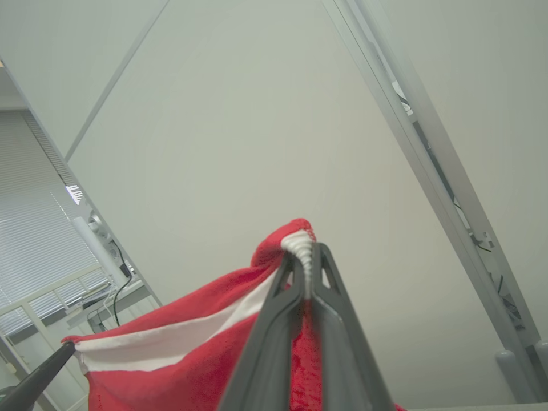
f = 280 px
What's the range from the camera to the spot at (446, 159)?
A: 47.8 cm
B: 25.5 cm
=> A: 47.8 cm
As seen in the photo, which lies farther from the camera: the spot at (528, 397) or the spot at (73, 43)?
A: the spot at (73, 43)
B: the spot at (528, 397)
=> A: the spot at (73, 43)
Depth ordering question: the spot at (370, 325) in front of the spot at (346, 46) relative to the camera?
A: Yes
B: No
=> B: No
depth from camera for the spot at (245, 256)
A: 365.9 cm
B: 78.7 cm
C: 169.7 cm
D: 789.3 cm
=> B: 78.7 cm
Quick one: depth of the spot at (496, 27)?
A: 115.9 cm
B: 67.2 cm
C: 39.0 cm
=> C: 39.0 cm
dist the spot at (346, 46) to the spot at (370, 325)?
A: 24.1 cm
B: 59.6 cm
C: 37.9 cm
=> B: 59.6 cm
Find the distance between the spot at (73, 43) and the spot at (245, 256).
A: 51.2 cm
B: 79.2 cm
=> B: 79.2 cm
